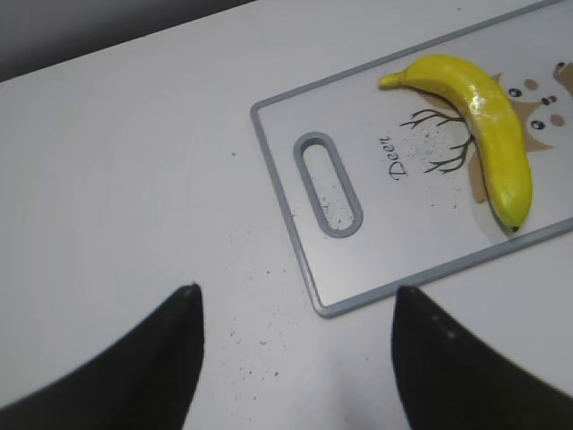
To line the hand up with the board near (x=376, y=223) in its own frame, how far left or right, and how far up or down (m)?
right by 0.071m / down by 0.077m
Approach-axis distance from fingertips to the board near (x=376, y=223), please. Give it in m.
0.247m
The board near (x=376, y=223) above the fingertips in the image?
yes
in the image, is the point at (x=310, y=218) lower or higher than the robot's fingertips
higher
